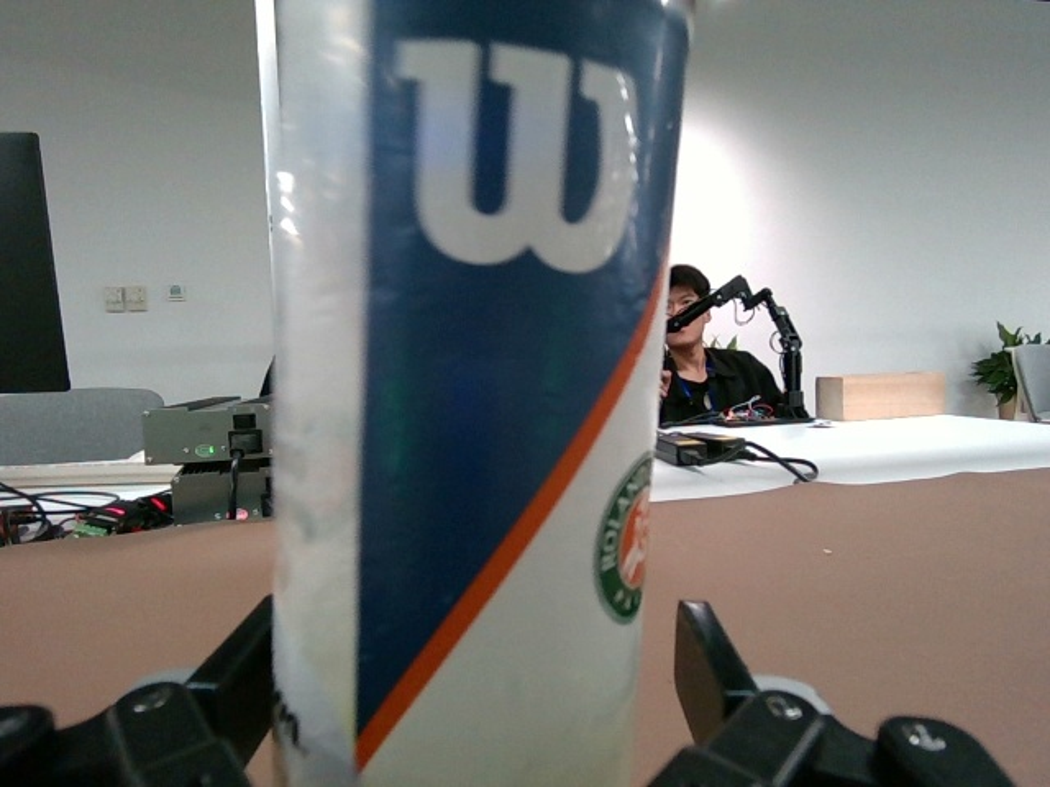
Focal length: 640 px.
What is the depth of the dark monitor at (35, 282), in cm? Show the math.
Real size ≈ 31.3 cm
Endpoints: (35, 135), (35, 391)
Size in the image = 391 - 135 = 256 px
Depth = focal length * real size / size in the image = 640 * 31.3 / 256 = 78.2 cm
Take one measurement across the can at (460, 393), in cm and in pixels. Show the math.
Real size ≈ 6.3 cm
Endpoints: (274, 393), (657, 393)
Size in the image = 657 - 274 = 383 px
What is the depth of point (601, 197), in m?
0.09
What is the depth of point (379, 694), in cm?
9.7
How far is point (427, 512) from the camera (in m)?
0.09
